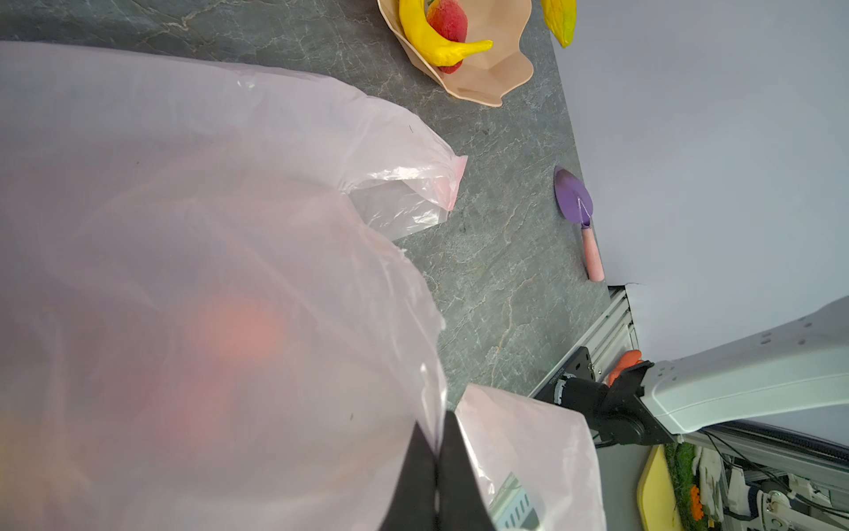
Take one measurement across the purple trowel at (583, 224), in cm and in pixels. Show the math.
True size ≈ 19.8 cm
Opposite edges: (560, 166), (603, 270)
Apparent size = √((603 - 560)² + (270 - 166)²) = 113 px
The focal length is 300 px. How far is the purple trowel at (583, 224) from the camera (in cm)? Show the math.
Distance from the camera = focal length × true size / apparent size = 300 × 19.8 / 113 = 52.6 cm
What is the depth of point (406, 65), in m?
0.35
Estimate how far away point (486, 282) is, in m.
0.40
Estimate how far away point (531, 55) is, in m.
0.51
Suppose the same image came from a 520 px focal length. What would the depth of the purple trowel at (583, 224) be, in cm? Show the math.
Distance from the camera = focal length × true size / apparent size = 520 × 19.8 / 113 = 91.1 cm
